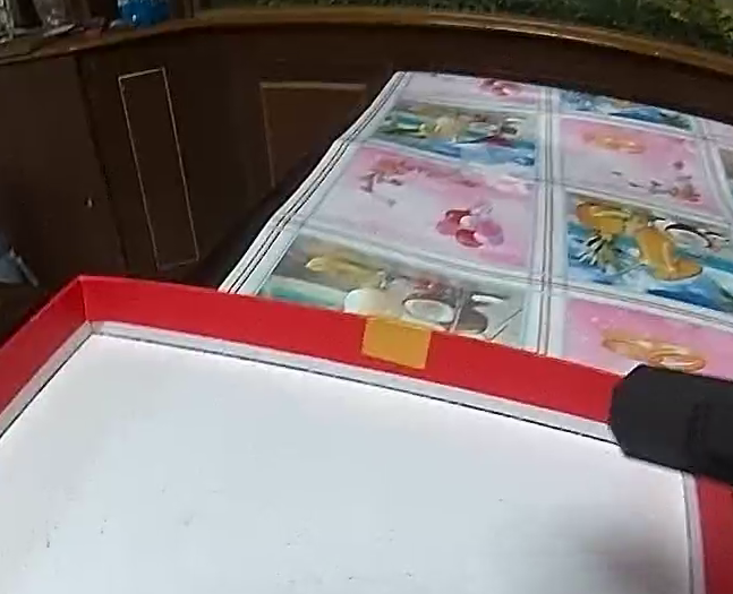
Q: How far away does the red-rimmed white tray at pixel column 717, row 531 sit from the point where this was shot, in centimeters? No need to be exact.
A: 20 cm
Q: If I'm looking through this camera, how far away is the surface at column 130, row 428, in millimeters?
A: 237 mm
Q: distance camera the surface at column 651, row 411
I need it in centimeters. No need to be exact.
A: 13 cm
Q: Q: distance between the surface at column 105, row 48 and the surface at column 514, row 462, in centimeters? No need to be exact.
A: 134 cm
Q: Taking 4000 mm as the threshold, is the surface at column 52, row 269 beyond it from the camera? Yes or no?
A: no
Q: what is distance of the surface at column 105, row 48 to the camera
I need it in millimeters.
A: 1314 mm
